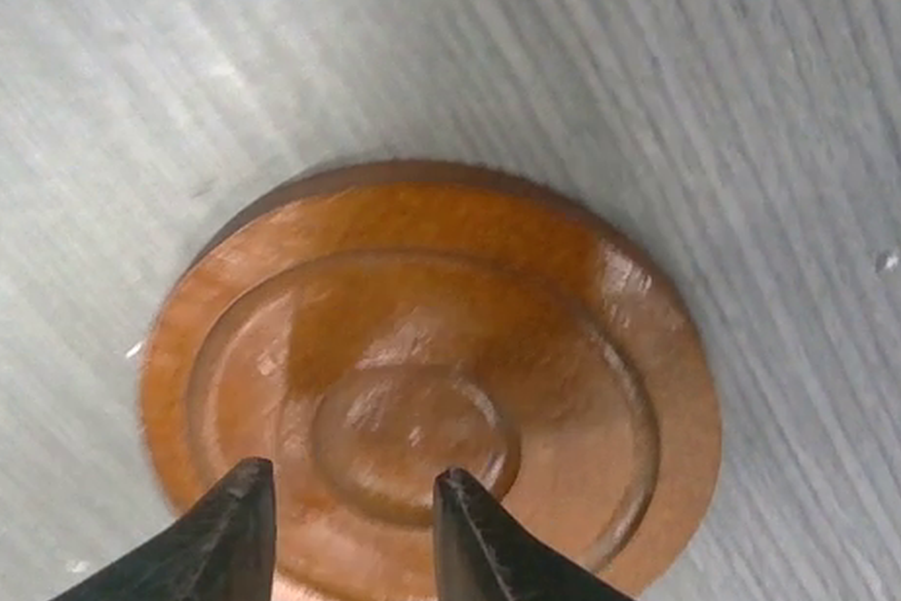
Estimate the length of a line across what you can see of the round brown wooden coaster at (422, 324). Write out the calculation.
Actual size ≈ 10.7 cm
Edges: (155, 465), (695, 327)
Size in pixels = √((695 − 155)² + (465 − 327)²) = 557 px
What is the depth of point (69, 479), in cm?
19.4
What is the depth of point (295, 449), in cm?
16.8
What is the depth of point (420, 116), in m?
0.14
